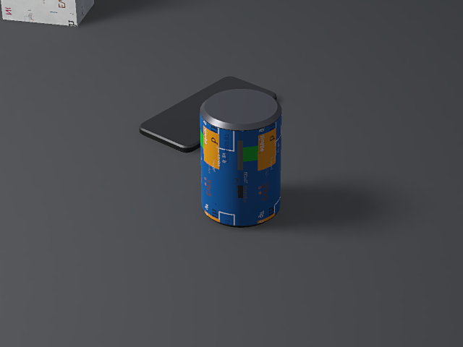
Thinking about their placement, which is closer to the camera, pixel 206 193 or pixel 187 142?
pixel 206 193

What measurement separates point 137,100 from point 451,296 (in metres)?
0.46

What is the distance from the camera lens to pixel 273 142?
1200mm

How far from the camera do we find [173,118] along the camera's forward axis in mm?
1396

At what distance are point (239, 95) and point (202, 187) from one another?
0.302ft

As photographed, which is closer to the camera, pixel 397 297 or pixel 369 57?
pixel 397 297

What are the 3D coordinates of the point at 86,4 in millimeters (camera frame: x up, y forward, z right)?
(205, 1628, -176)

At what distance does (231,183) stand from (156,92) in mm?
284

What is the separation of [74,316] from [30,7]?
1.920 ft

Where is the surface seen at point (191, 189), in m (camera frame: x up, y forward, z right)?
(-0.016, 1.293, -0.039)

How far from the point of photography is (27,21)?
1.61 meters

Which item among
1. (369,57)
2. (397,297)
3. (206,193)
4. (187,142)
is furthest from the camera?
(369,57)

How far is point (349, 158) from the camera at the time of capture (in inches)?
52.80

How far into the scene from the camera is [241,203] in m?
1.22

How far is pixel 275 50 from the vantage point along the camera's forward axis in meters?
1.55

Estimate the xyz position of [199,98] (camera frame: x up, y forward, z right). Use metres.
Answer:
(0.080, 1.432, -0.034)

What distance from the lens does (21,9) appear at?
160.8cm

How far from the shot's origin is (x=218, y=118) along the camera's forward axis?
1.19m

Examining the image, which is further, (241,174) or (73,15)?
(73,15)

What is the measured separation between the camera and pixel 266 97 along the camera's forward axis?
4.006ft

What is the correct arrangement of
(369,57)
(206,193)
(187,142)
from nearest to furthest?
(206,193) < (187,142) < (369,57)

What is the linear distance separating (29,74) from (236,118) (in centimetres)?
39.1

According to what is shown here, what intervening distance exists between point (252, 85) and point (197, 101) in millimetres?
68
